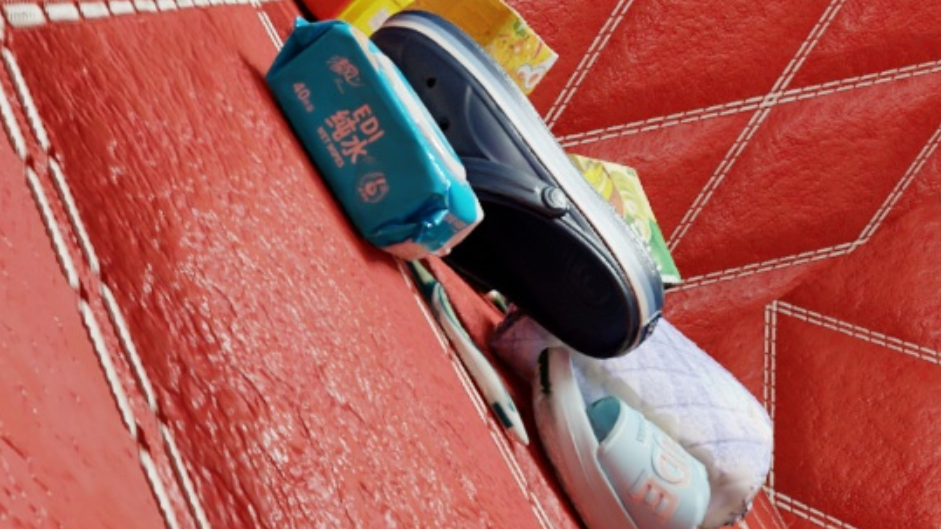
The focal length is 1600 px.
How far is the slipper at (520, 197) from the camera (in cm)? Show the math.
Edges: (373, 34), (626, 354)
Actual span across the view ≈ 24.8 cm
Span in the image = √((626 − 373)² + (354 − 34)²) = 408 px
Depth = focal length × actual span ÷ span in the image = 1600 × 24.8 ÷ 408 = 97.3 cm
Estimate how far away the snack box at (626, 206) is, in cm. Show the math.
Edges: (582, 155), (680, 284)
Actual span across the view ≈ 13.2 cm
Span in the image = √((680 − 582)² + (284 − 155)²) = 162 px
Depth = focal length × actual span ÷ span in the image = 1600 × 13.2 ÷ 162 = 130.4 cm
